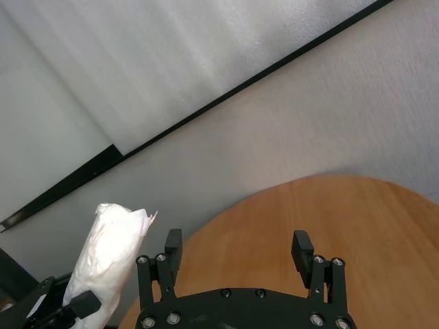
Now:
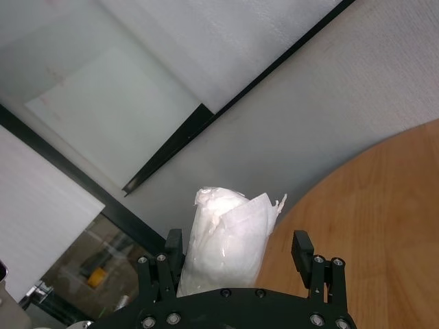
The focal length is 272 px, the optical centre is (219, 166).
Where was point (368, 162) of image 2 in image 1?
[242, 209]
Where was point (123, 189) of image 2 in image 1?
[2, 224]
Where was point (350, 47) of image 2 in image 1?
[233, 123]
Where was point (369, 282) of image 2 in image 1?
hidden
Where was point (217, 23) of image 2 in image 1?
[136, 83]
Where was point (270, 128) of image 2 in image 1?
[171, 174]
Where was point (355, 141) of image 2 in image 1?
[235, 193]
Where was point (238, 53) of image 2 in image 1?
[151, 109]
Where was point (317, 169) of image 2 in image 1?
[207, 214]
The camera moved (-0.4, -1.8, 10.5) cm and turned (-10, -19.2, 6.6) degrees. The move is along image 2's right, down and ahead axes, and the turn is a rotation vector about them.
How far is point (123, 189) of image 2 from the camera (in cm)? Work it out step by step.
Match in image 1: (2, 224)
Lens distortion: small
Corrected for the turn = (2, 224) rotated by (10, 19.2, -6.6) degrees = (130, 185)
Disparity in x = 130 - 123 = 7 px, too small to triangulate
Depth by eye ≈ 187.2 cm
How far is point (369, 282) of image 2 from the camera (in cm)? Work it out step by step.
Match in image 1: hidden, so can't triangulate
Depth by eye ≈ 32.9 cm
